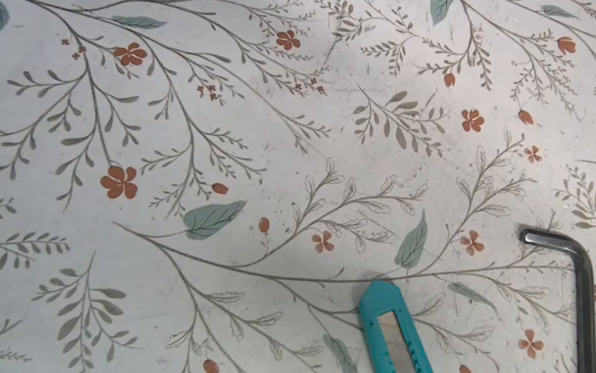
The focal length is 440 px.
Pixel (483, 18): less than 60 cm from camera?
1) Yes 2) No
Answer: 1
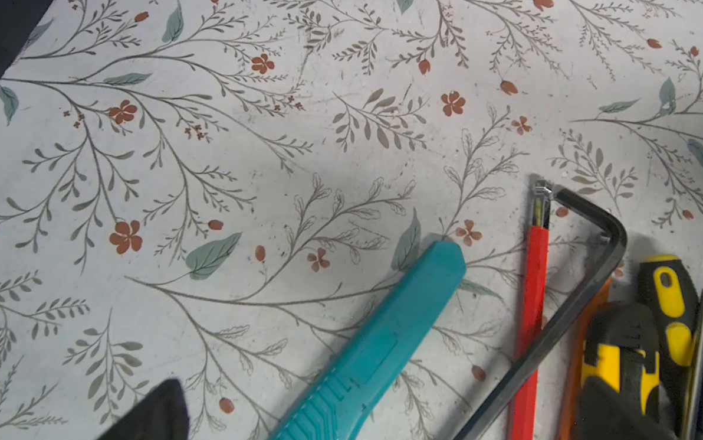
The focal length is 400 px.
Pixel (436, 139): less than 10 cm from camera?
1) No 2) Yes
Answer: 1
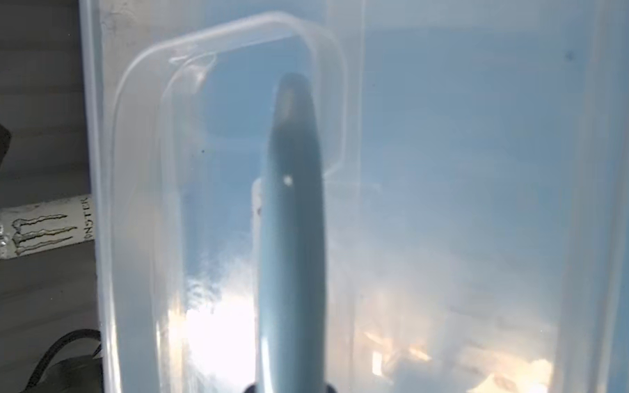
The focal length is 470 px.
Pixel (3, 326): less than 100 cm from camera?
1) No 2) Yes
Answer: 2
